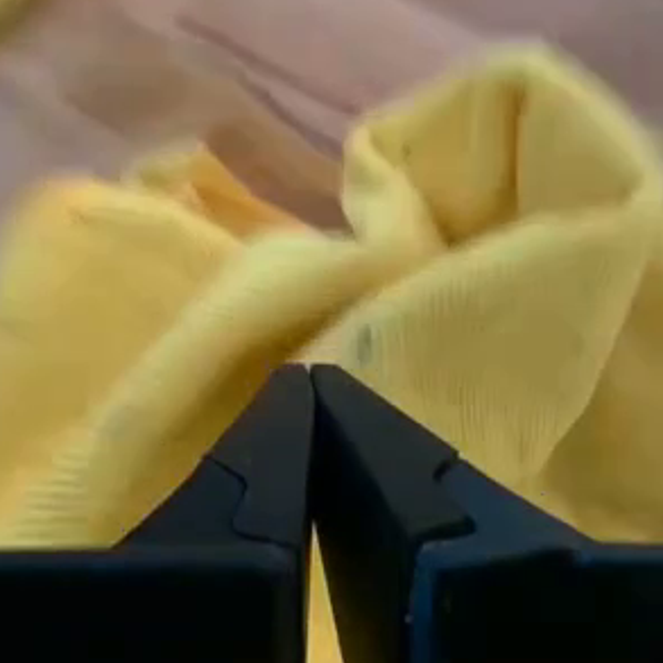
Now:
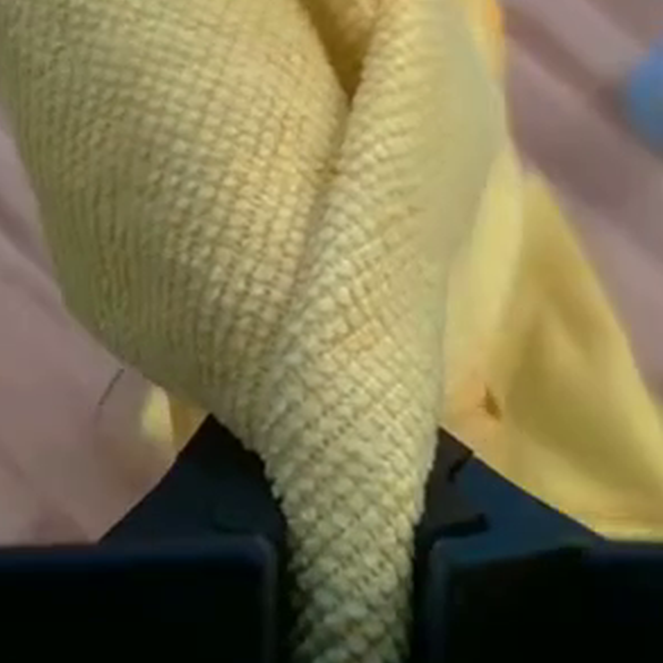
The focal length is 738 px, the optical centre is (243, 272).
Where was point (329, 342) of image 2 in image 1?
moved
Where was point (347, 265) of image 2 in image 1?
moved
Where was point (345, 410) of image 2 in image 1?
moved
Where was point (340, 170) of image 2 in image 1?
moved
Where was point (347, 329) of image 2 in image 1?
moved
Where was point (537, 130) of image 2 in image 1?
[547, 26]
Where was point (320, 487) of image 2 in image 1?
moved
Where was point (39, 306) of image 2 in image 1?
out of view
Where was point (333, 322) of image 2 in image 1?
moved
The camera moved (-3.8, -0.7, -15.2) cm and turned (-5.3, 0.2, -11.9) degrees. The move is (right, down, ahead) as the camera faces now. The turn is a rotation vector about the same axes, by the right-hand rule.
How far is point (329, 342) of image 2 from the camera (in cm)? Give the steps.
In image 1: it moved, so can't triangulate
Estimated depth ~ 7.6 cm
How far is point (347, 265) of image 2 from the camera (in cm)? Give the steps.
In image 1: it moved, so can't triangulate
Estimated depth ~ 8.0 cm
